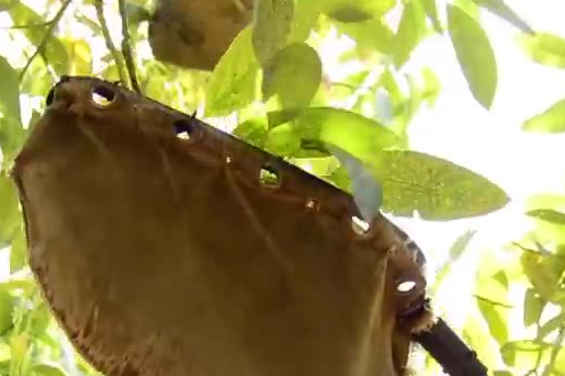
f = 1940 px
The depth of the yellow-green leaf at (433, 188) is 1.75 meters.
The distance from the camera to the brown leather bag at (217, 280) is 1.65 meters.
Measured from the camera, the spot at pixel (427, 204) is 1.75 meters away.
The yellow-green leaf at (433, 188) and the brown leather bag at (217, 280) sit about 0.23 meters from each other.
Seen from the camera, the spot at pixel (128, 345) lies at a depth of 1.63 meters.
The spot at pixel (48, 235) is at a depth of 1.62 meters.
